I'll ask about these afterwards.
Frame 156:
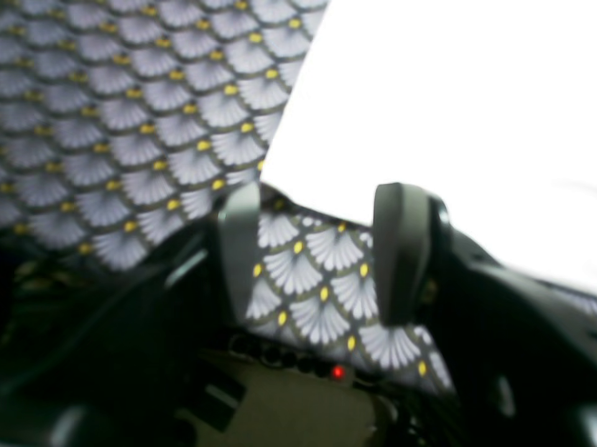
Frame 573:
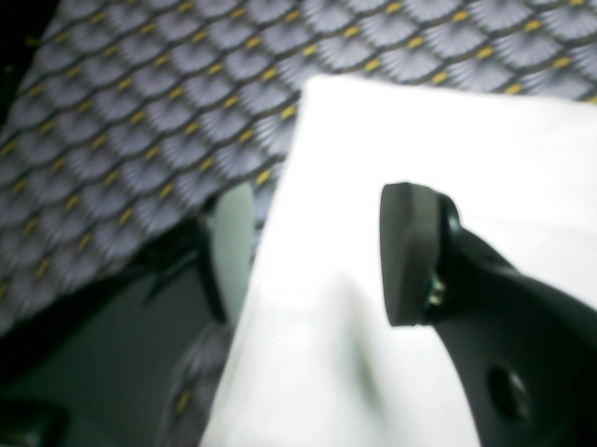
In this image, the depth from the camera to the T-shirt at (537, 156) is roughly 17 cm.
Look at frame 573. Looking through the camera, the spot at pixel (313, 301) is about 18 cm away.
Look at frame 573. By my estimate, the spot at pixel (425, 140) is 18 cm from the camera.
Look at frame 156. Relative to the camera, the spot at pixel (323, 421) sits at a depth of 85 cm.
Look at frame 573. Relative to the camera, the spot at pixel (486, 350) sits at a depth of 7 cm.
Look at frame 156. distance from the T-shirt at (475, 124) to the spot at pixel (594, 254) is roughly 10 cm
